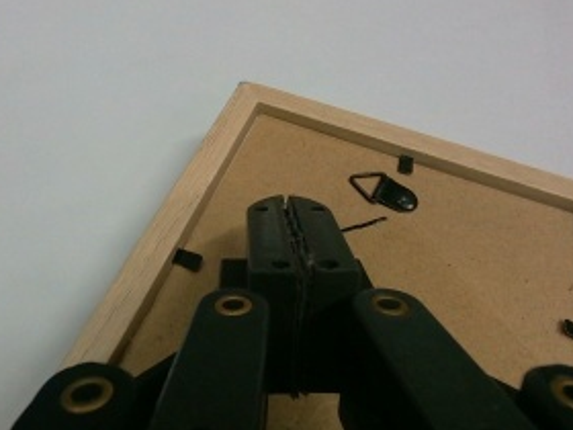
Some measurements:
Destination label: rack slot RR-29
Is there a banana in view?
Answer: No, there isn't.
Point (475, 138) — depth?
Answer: 7.6 in.
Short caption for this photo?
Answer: Gripper over the back of a wooden frame
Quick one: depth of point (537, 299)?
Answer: 4.7 in.
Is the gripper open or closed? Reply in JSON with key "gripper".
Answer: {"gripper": "closed"}
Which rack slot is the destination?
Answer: RR-29
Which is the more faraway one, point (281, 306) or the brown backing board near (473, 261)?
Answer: The brown backing board near (473, 261).
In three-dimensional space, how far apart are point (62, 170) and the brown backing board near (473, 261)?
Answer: 5.4 in.
